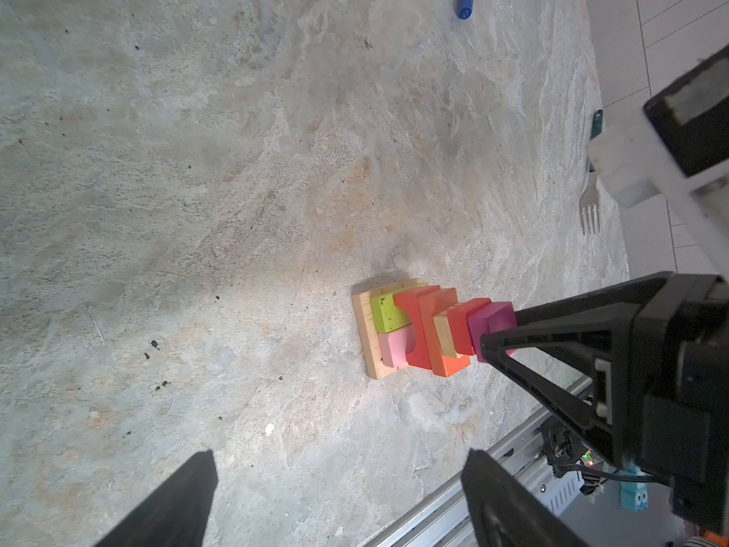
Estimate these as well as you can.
larger camera distance point (176, 318) or point (551, 291) - point (551, 291)
larger camera distance point (582, 108) or point (387, 83) - point (582, 108)
larger camera distance point (410, 243) or point (651, 397) - point (410, 243)
point (202, 523) observed depth - 76 millimetres
straight-line distance point (551, 291) to point (410, 243) - 273 millimetres
point (651, 397) ↔ point (387, 83) distance - 323 millimetres
